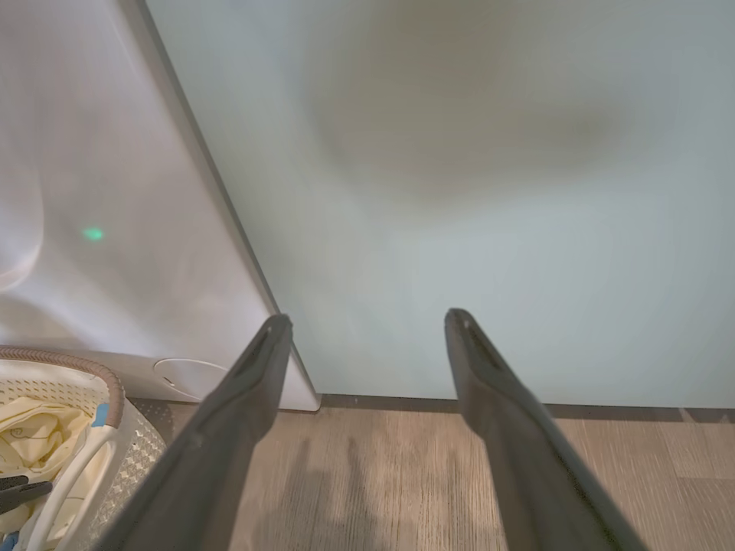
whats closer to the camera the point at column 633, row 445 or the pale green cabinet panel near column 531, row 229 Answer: Should be the pale green cabinet panel near column 531, row 229.
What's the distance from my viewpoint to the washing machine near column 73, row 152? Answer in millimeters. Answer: Its depth is about 181 millimeters.
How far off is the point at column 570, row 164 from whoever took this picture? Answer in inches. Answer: That's 6.5 inches.
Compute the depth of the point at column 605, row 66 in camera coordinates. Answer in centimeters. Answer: Maybe 13.3 centimeters.
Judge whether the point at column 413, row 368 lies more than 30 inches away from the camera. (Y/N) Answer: N
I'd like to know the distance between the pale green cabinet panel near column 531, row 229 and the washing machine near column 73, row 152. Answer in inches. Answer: They're about 9.2 inches apart.
